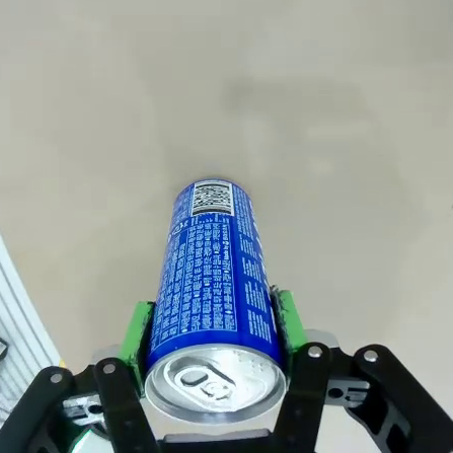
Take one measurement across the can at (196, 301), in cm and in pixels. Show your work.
True size ≈ 4.4 cm
Edges: (156, 301), (270, 301)
Size in the image = 270 - 156 = 114 px
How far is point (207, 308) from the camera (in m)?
0.120
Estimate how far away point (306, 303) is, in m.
0.255
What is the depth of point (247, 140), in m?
0.220
